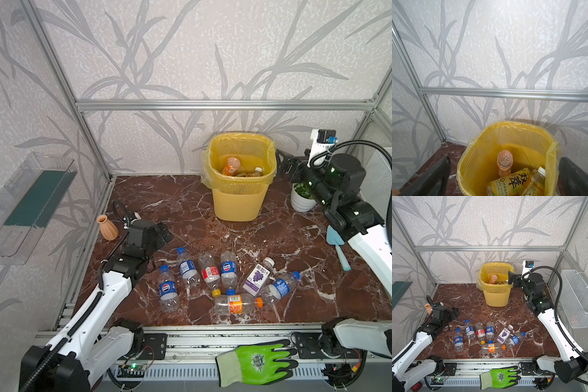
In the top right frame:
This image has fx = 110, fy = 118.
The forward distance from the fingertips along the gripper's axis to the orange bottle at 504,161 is 0.21 m.
